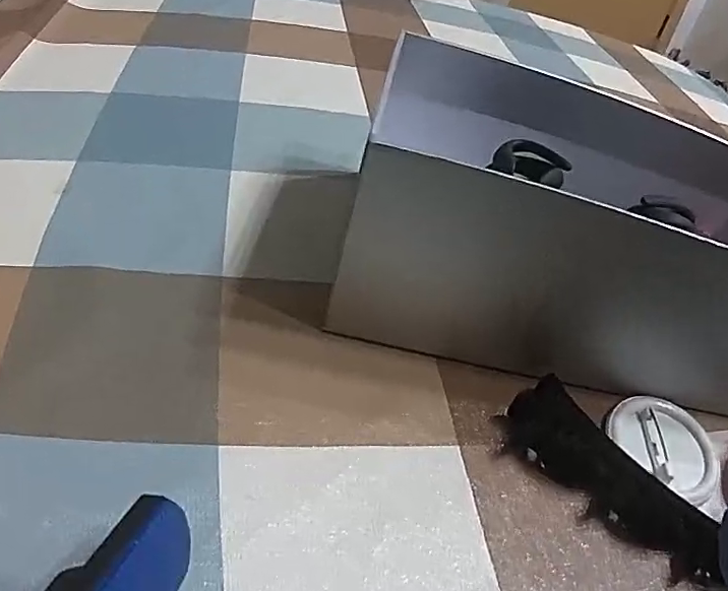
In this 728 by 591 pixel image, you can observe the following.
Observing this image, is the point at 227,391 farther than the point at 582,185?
No

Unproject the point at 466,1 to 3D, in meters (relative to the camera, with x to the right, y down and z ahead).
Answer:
(0.088, -0.276, 0.535)

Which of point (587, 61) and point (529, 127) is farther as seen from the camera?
point (587, 61)

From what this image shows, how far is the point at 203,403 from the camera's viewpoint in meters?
0.159

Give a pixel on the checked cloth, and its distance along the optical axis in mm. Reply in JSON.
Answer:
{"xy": [98, 202], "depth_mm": 211}

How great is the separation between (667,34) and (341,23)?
2293 mm

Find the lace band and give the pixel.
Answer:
(596, 457)

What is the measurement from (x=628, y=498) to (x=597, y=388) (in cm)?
4.7

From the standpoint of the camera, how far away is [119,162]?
0.230 m

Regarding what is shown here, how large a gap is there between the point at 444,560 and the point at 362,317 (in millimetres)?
73

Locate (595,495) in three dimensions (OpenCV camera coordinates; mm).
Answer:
(62, 55, 157)

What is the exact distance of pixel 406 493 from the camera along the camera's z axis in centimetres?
15.1

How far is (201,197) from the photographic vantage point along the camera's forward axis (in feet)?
0.735

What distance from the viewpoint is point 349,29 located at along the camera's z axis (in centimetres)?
39.5

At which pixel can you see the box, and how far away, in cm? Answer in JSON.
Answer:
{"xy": [555, 293], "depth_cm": 16.8}

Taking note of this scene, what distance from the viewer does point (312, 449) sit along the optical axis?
15.6 cm

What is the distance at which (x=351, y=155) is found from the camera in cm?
26.8

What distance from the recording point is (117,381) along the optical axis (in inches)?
6.21

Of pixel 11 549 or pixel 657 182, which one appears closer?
pixel 11 549

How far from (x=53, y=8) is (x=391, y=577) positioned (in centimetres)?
38.4
